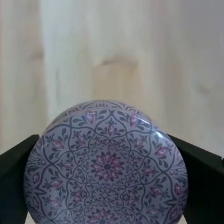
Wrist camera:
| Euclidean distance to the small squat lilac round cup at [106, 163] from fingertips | 1.3 inches. |
